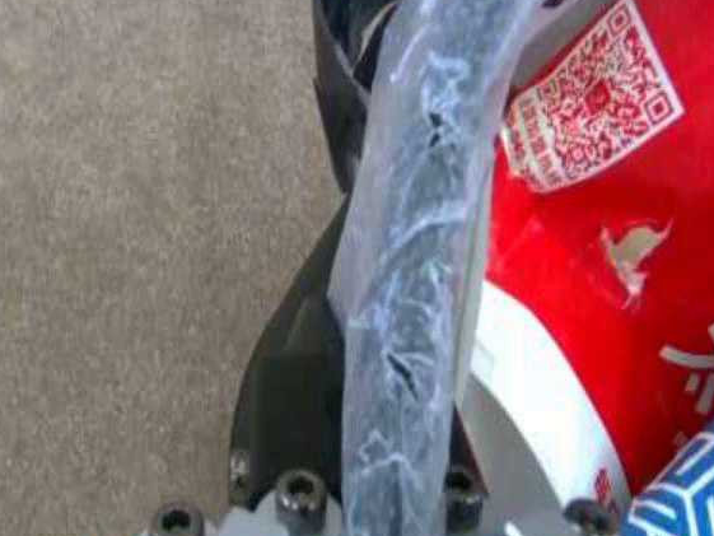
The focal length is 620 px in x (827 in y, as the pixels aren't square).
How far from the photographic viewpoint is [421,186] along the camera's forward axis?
93 millimetres

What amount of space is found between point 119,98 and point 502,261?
0.354 metres

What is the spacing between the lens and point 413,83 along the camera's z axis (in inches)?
3.79

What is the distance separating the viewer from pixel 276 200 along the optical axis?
46.1cm

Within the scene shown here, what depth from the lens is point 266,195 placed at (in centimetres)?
46.0

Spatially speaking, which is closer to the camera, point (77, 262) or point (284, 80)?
point (77, 262)

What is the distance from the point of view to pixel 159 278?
416 mm

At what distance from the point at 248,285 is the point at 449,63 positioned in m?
0.349

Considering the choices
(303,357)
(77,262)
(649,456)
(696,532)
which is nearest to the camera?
(303,357)

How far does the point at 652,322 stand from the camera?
181mm

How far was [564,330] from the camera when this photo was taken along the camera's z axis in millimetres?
189

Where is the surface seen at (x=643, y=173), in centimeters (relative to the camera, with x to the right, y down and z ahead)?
(7.3, -1.8, 17.2)

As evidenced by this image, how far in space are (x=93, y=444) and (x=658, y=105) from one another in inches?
12.98

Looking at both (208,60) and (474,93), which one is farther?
(208,60)

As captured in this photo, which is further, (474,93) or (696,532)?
(696,532)

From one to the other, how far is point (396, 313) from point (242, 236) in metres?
0.363

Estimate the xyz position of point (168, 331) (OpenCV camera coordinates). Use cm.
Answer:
(-12.6, 3.1, 40.5)

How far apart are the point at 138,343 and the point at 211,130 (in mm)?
138

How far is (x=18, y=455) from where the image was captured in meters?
0.352

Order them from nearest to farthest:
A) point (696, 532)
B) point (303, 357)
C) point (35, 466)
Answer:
point (303, 357), point (696, 532), point (35, 466)

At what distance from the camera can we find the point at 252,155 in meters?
0.468

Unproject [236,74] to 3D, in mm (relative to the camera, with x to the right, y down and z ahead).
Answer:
(-95, -112, 490)

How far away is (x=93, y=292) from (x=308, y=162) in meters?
0.174
